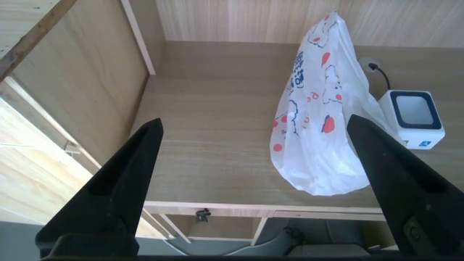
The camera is 41.2 centimeters above the table.
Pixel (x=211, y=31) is 3.3 centimeters above the table.
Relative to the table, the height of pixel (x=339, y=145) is 12.2 centimeters.
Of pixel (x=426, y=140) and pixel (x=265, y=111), pixel (x=265, y=111) is lower.
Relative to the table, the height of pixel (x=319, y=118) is 11.8 centimeters.
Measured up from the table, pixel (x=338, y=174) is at 7.8 centimeters.
